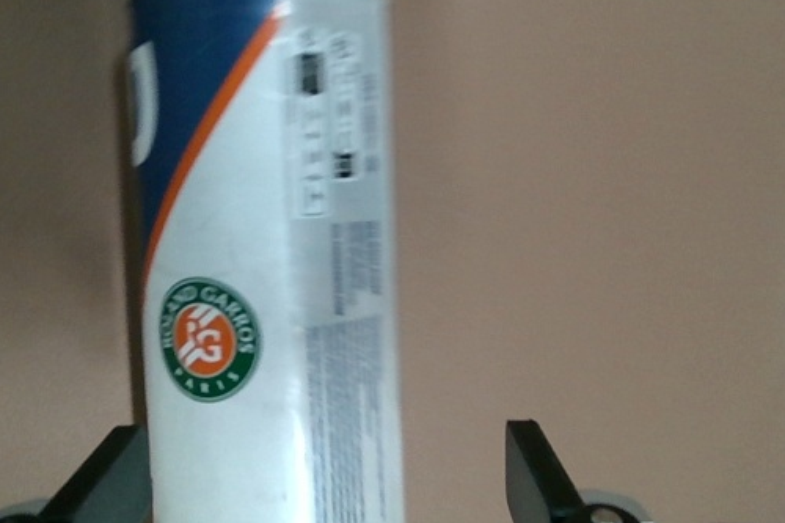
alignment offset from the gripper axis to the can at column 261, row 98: left: 0.6 in, up: 3.5 in
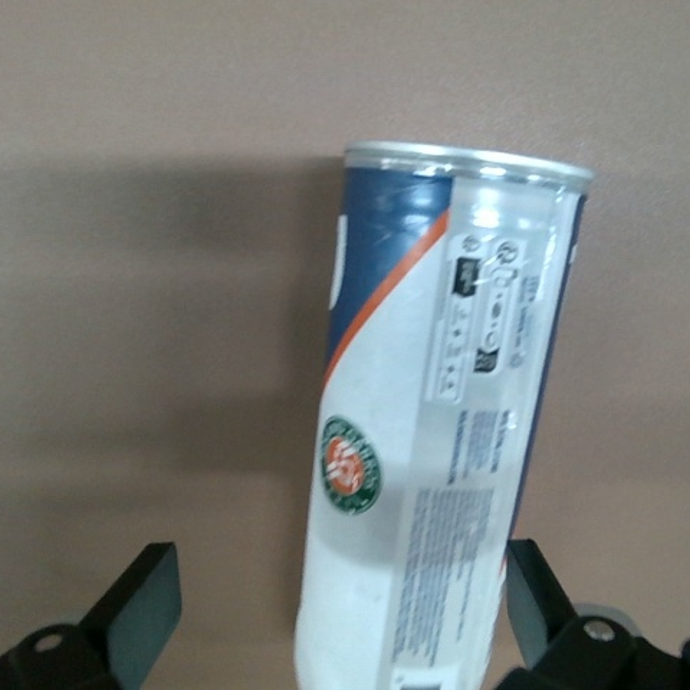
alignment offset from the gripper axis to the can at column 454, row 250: right: 1.2 in, up: 3.4 in
